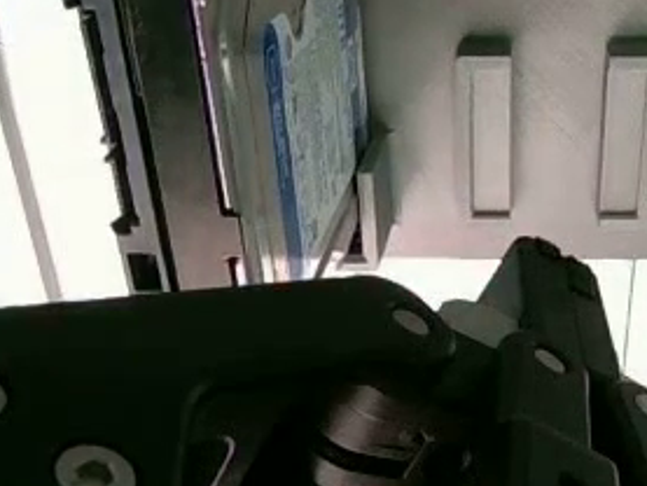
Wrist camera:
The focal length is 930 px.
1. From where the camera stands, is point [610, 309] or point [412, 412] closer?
point [412, 412]
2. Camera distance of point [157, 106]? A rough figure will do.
7 inches
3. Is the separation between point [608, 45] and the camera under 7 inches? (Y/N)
N
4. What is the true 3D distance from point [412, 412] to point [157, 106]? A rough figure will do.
3 inches
